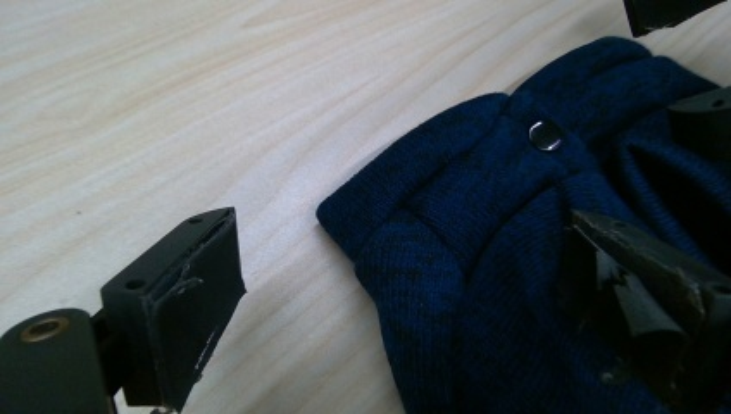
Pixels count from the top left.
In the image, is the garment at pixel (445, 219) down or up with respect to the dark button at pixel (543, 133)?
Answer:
down
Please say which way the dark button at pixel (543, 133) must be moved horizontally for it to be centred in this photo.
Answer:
left
